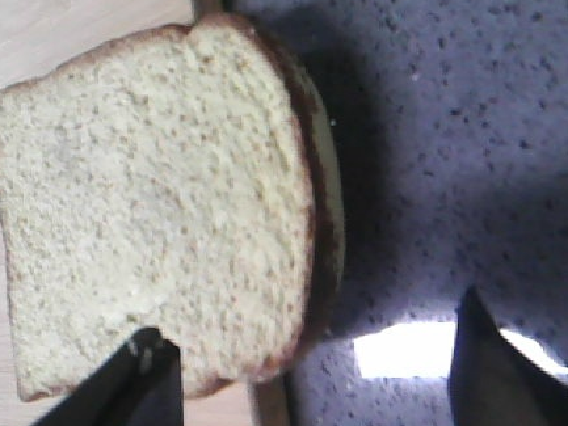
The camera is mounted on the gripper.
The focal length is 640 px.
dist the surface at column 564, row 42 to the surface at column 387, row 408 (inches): 4
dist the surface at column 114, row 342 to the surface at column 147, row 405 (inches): 5
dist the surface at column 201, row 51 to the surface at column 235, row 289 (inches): 3
